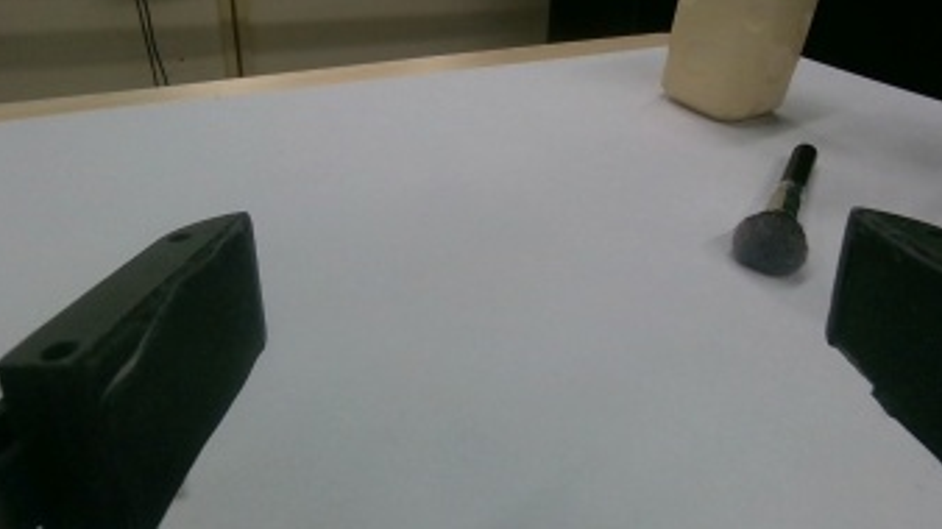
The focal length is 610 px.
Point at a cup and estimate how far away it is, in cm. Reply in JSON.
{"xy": [745, 9], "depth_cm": 42.7}
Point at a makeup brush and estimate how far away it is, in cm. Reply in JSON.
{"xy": [770, 246], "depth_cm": 29.1}
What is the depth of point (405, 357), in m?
0.228
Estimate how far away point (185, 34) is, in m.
1.382
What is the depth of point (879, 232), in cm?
8.3
